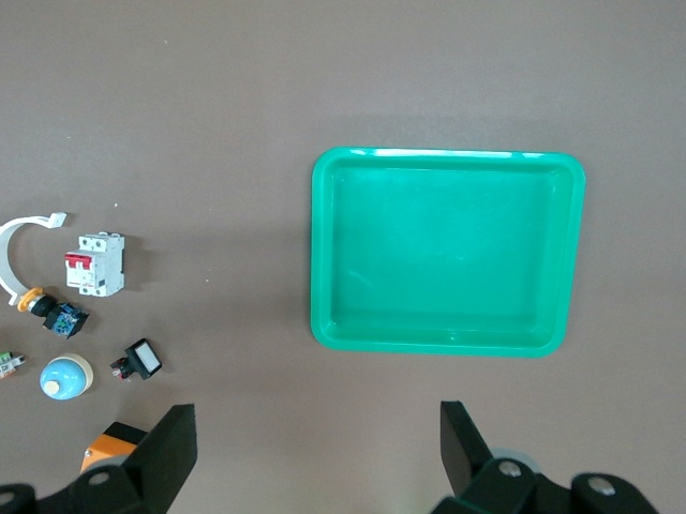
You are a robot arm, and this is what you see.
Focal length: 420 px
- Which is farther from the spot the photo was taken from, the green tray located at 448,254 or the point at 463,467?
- the green tray located at 448,254
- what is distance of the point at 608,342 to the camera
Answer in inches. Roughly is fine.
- about 22 inches
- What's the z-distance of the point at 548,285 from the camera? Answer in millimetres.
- about 542 millimetres
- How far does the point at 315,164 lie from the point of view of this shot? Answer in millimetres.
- about 511 millimetres
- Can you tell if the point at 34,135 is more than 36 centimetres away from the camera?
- yes
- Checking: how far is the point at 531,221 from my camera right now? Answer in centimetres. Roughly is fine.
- about 53 centimetres
